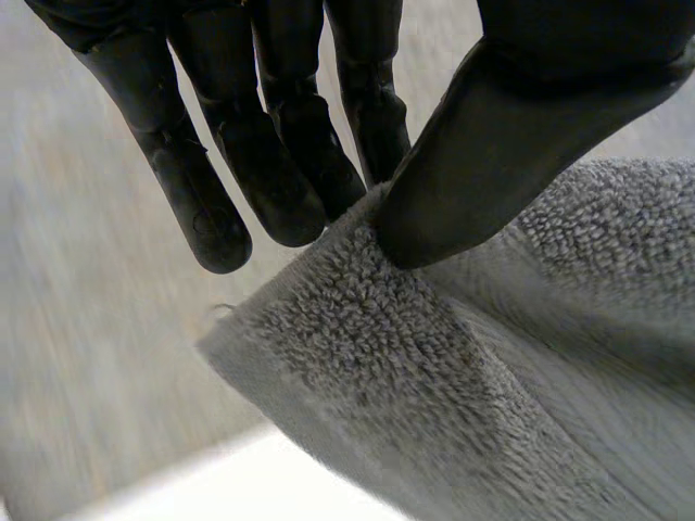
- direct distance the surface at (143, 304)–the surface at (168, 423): 0.156 meters
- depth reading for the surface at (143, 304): 0.540 meters
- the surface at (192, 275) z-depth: 0.559 meters
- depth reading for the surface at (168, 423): 0.540 meters
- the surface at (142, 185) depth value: 0.548 meters
